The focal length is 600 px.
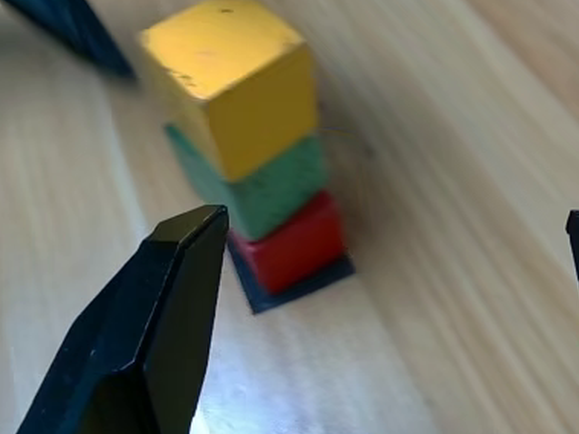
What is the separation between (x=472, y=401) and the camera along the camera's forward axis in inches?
8.93

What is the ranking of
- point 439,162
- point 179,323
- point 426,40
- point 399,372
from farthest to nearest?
point 426,40 > point 439,162 > point 399,372 > point 179,323

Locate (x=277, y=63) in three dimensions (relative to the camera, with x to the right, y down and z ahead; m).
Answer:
(-0.004, -0.048, 0.188)

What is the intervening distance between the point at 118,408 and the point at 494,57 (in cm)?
30.1

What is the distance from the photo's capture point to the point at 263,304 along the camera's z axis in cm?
26.7

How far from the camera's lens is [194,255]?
4.21 inches

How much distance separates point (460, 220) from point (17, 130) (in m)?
0.249

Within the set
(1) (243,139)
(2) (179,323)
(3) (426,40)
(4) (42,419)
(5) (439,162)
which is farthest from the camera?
(3) (426,40)

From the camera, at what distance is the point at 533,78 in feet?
1.022

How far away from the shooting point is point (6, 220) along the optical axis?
0.316 m

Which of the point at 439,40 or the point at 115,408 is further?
the point at 439,40

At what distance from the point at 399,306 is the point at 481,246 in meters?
0.047

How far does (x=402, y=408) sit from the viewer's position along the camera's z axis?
0.231 meters

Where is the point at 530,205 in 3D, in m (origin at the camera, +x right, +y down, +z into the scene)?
(0.112, -0.005, 0.269)

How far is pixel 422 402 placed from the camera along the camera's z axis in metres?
0.230

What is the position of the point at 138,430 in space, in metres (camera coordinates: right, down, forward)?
(-0.021, 0.030, 0.088)

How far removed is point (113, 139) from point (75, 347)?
26.5cm

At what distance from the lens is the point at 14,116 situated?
357 millimetres

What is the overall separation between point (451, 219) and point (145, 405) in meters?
0.212

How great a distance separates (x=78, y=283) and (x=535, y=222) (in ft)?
0.694

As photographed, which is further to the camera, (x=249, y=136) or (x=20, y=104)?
(x=20, y=104)

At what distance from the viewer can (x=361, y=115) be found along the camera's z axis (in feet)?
1.046

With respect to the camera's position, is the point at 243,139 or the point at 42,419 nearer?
the point at 42,419
